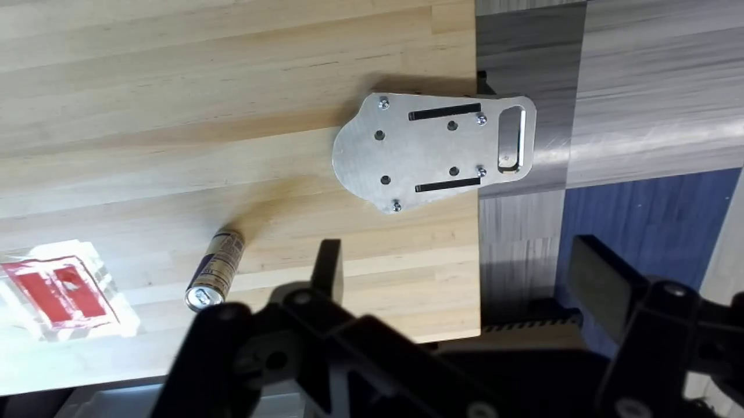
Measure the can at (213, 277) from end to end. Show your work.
Actual span ≈ 13.7 cm
Endpoints: (196, 311), (237, 232)
Span in the image = √((237 - 196)² + (311 - 232)²) = 89 px
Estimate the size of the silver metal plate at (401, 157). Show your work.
Actual span ≈ 28.5 cm
Endpoints: (332, 151), (532, 156)
Span in the image = √((532 - 332)² + (156 - 151)²) = 200 px
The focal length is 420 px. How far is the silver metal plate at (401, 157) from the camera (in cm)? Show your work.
Distance from the camera = focal length × actual span / span in the image = 420 × 28.5 / 200 = 59.9 cm
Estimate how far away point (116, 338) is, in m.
0.79
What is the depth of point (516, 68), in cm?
127.6
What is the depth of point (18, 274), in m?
0.70
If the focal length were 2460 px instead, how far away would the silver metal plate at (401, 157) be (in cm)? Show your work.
Distance from the camera = focal length × actual span / span in the image = 2460 × 28.5 / 200 = 350.6 cm
